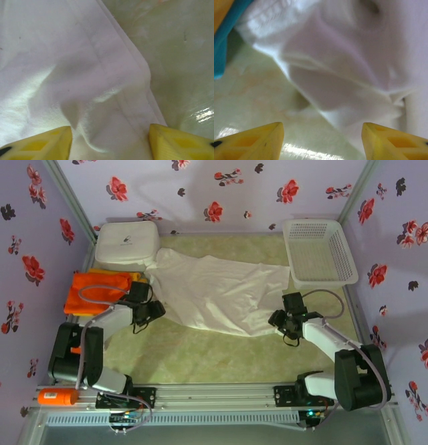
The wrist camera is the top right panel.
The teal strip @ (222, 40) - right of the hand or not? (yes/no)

no

